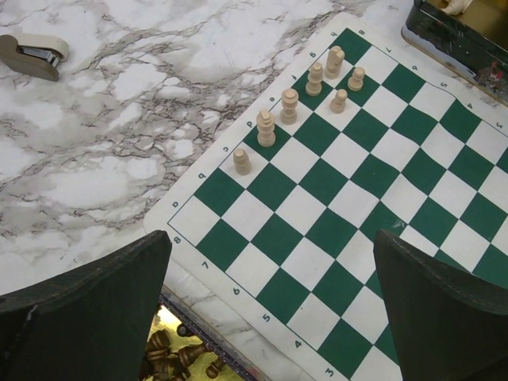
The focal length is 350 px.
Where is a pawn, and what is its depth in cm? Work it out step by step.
Location: (339, 99)
Edge pixels: (335, 113), (343, 88)
Apparent size = sqrt((343 - 335)^2 + (113 - 88)^2) = 26 px
Actual size: about 2.7 cm
Distance from the camera = focal length * actual size / apparent size = 350 * 2.7 / 26 = 36.3 cm
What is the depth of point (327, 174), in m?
0.348
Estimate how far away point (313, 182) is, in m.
0.345
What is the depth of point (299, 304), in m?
0.312
